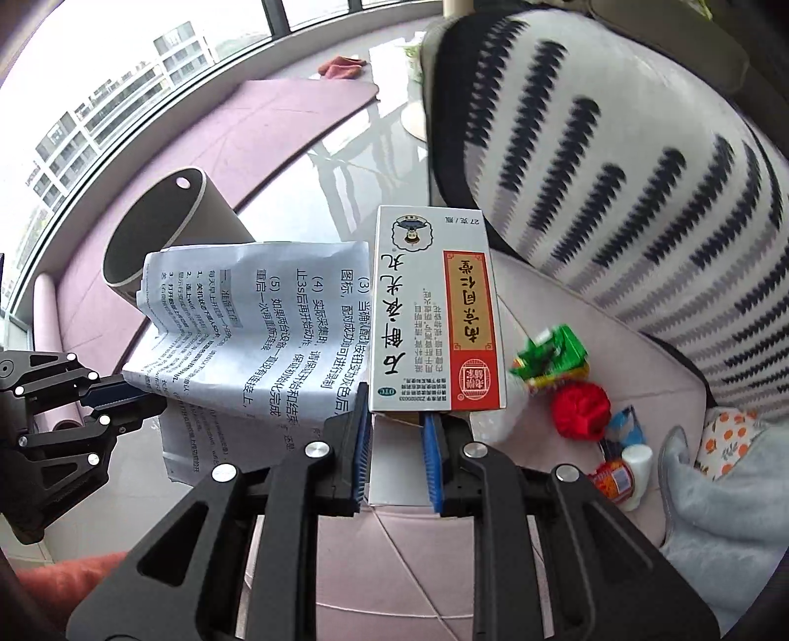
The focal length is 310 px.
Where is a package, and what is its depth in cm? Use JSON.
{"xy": [437, 357], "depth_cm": 10.4}
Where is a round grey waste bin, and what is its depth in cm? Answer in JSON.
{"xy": [160, 223], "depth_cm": 41.2}
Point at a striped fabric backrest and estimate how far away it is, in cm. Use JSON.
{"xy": [617, 174], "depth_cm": 20.4}
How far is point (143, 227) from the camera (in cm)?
38.4
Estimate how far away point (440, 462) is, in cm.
7.6
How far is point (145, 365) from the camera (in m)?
0.130
